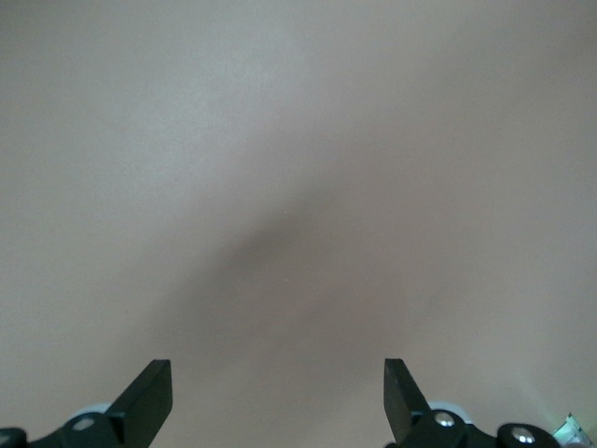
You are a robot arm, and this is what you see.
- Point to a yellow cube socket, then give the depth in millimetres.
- No yellow cube socket in view, so I can't say.
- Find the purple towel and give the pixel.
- I can't spot any purple towel.
- i need the depth for the table @ (276, 384)
(Unit: millimetres)
- 427 millimetres
